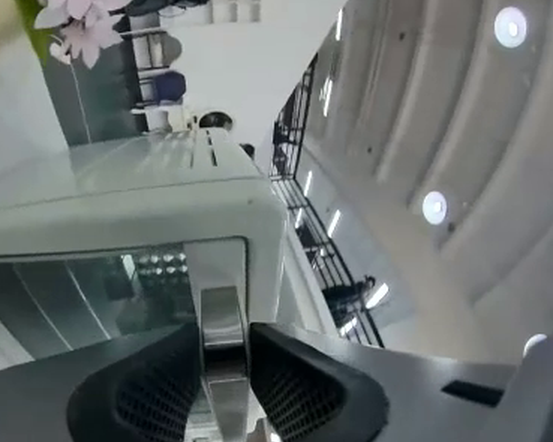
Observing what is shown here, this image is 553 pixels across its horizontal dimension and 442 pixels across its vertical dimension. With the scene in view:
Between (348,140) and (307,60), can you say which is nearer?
(307,60)

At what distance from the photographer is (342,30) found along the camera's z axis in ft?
19.51

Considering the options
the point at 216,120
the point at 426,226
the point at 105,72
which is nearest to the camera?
the point at 105,72

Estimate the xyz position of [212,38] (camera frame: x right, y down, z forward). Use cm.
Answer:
(-75.6, -248.5, 244.6)

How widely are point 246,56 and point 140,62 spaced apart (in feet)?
4.96

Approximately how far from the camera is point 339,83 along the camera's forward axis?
22.621 ft

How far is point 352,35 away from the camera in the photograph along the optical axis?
18.956 ft

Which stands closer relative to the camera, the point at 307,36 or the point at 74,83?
the point at 74,83

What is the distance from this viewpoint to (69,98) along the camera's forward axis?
3.393 feet

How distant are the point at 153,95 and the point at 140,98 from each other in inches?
10.85

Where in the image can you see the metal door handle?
(219,315)

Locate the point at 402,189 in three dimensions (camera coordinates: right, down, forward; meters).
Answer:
(3.293, -0.784, 5.728)

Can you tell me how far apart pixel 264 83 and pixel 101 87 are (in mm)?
2401

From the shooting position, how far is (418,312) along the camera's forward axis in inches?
167.42

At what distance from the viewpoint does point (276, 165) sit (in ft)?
20.71

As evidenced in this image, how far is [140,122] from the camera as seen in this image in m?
2.81

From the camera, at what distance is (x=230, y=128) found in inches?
139.95

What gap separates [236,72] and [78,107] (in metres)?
2.39
